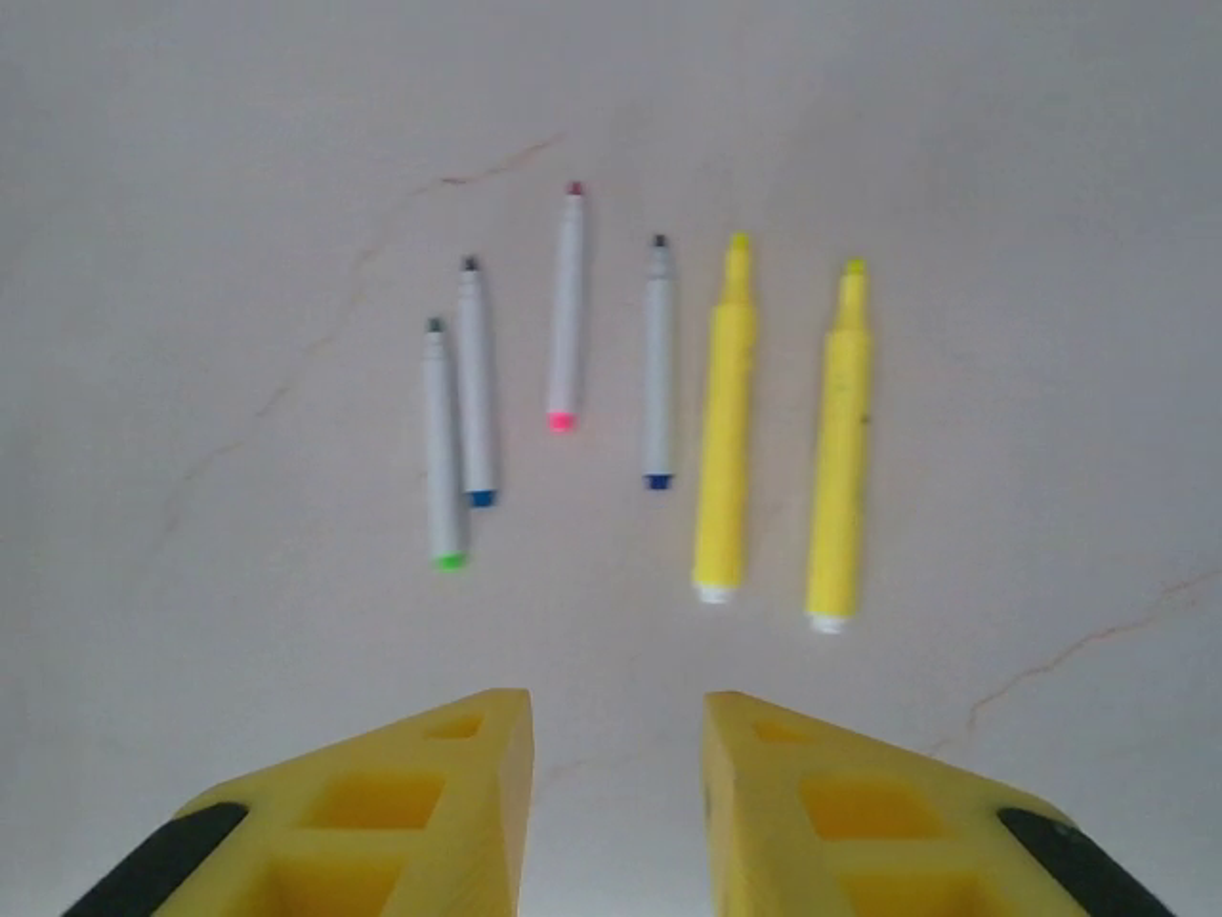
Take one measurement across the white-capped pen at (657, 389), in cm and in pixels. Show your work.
True size ≈ 8.8 cm
Edge pixels: (656, 490), (661, 236)
Size in the image = √((661 - 656)² + (490 - 236)²) = 254 px
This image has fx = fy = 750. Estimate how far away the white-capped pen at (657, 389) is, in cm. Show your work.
Depth = focal length · true size / size in the image = 750 · 8.8 / 254 = 26.0 cm
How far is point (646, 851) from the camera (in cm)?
24.9
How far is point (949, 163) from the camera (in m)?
0.257
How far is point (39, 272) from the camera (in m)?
0.281
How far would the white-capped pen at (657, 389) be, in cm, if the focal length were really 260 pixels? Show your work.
Depth = focal length · true size / size in the image = 260 · 8.8 / 254 = 9.0 cm
